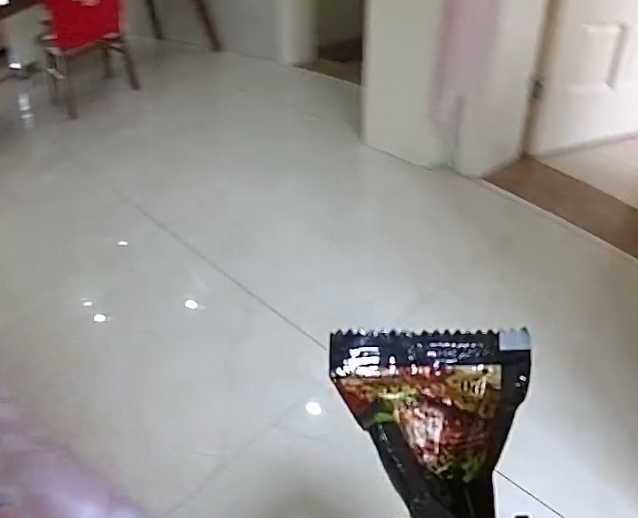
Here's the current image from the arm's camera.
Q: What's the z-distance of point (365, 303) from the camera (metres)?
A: 1.198 metres
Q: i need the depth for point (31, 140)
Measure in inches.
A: 91.2 inches
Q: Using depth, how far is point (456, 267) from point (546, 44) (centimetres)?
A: 78.8 centimetres
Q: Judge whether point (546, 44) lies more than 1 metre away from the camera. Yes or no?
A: yes
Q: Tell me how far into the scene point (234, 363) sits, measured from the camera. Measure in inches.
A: 43.1 inches
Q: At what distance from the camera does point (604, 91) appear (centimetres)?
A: 167.4 centimetres
